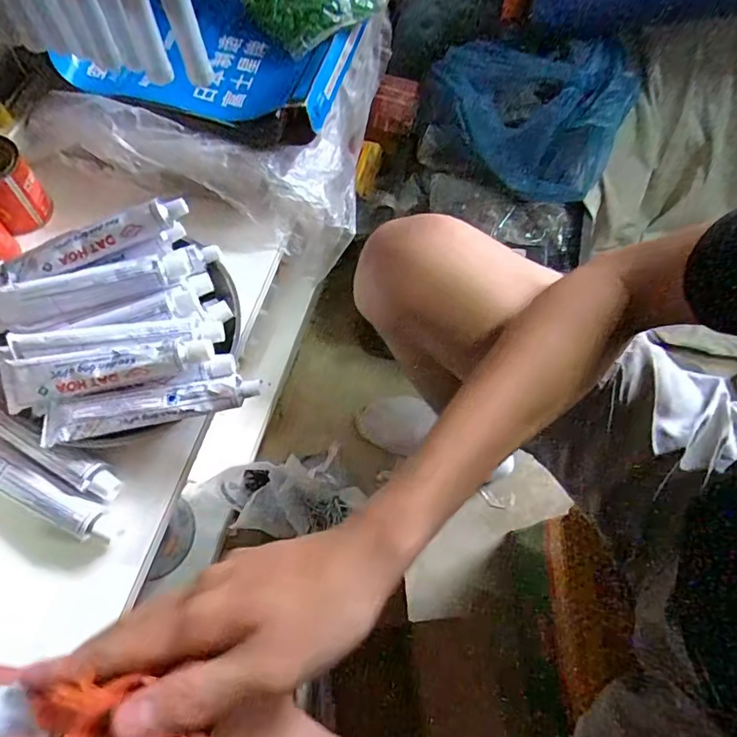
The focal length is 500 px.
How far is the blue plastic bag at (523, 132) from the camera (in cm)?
72.5
